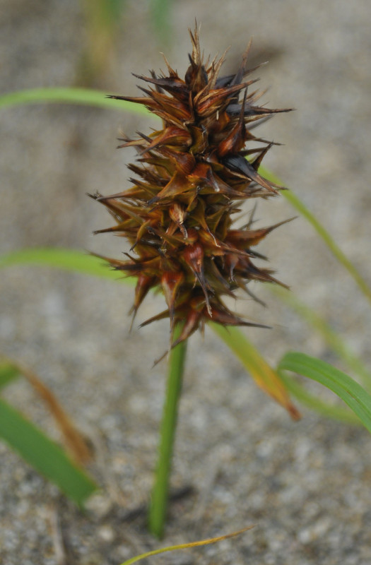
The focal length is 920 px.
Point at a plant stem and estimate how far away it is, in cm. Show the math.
Position in the image: (167, 438)
Edge pixels: (155, 534), (180, 324)
Apparent span = √((180 - 155)² + (534 - 324)²) = 211 px
Real span ≈ 3.8 cm
Depth = focal length · real span / apparent span = 920 · 3.8 / 211 = 16.6 cm
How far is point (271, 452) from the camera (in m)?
0.21
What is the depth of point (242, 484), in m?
0.20
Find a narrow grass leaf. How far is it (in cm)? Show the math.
Position in the image: (256, 366)
Edge pixels: (213, 323), (299, 417)
Apparent span = √((299 - 213)² + (417 - 323)²) = 127 px
Real span ≈ 2.4 cm
Depth = focal length · real span / apparent span = 920 · 2.4 / 127 = 17.4 cm
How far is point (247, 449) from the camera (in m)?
0.21
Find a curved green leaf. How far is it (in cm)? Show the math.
Position in the image: (318, 402)
Edge pixels: (280, 376), (359, 425)
Apparent span = √((359 - 280)² + (425 - 376)²) = 93 px
Real span ≈ 1.9 cm
Depth = focal length · real span / apparent span = 920 · 1.9 / 93 = 18.8 cm
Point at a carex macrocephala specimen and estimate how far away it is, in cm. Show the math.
Position in the image: (195, 192)
Edge pixels: (184, 339), (195, 31)
Apparent span = √((195 - 184)² + (339 - 31)²) = 308 px
Real span ≈ 4.6 cm
Depth = focal length · real span / apparent span = 920 · 4.6 / 308 = 13.7 cm
